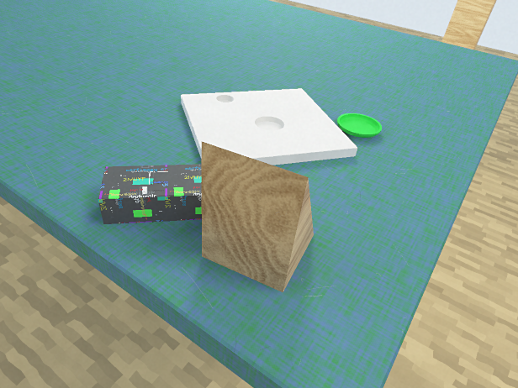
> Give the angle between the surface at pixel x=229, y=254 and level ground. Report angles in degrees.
90°
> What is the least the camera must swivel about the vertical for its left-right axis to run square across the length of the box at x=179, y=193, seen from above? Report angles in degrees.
75°
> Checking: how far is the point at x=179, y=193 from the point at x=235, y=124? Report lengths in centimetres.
16.9cm
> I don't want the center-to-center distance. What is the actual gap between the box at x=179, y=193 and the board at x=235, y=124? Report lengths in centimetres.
2.8cm
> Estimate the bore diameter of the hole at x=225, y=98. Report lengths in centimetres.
2.4cm
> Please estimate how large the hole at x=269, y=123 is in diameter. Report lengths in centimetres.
3.7cm
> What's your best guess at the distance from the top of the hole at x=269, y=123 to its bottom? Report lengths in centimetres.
0.7cm
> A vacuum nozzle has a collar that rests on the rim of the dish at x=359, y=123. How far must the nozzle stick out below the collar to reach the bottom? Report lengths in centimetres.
0.7cm
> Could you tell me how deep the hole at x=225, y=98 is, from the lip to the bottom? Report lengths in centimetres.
0.8cm
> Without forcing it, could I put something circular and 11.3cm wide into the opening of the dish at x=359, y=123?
No
